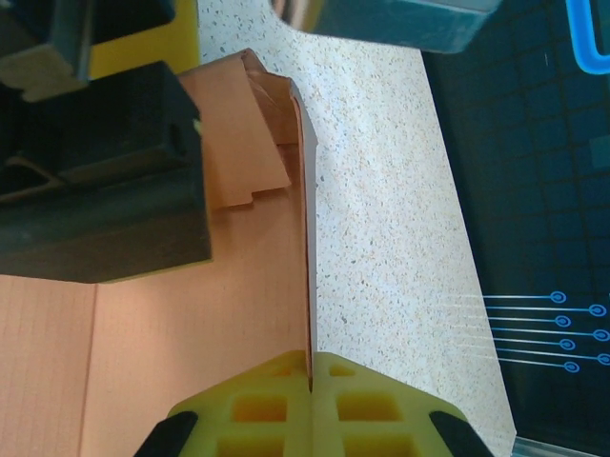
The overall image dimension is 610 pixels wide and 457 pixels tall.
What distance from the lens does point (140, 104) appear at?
0.07 meters

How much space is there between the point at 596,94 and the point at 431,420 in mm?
459

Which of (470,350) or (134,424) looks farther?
(470,350)

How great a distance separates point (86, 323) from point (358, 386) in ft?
0.39

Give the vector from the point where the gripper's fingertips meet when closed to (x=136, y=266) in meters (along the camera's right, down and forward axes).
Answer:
(-0.045, -0.026, 0.002)

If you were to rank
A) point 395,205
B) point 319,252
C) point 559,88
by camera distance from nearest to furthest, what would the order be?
1. point 319,252
2. point 395,205
3. point 559,88

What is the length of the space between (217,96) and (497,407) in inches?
23.30

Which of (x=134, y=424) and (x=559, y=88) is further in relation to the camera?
(x=559, y=88)

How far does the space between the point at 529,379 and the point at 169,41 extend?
641mm

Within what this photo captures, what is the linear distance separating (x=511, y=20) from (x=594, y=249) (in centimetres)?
28.0

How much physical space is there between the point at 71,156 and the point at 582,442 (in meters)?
0.73

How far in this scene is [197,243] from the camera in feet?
0.28

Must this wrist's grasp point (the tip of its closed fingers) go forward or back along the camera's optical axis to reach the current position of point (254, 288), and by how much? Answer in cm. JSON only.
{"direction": "forward", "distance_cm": 2.9}

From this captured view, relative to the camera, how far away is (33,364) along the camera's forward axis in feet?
0.43

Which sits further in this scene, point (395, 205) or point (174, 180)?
point (395, 205)

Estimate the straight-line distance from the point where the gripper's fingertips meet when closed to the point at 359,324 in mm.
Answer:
215

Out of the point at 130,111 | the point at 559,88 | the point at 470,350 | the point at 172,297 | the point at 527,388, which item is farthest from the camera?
the point at 527,388

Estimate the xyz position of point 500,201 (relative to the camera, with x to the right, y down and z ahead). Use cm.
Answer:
(25.1, -4.0, 47.8)

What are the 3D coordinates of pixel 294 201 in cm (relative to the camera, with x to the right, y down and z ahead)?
(-0.4, -1.0, 12.1)

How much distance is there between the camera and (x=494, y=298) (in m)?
0.54

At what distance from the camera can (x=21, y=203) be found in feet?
0.23

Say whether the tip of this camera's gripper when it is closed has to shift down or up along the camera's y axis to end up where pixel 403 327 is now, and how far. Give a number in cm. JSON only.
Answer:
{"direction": "down", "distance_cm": 5.6}

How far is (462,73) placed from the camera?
44.6 cm

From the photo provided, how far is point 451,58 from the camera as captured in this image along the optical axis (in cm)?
44.6

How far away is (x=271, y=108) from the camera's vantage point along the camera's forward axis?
0.339 feet

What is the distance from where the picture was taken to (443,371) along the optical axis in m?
0.41

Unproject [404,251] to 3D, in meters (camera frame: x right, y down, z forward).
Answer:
(0.096, 0.019, 0.365)
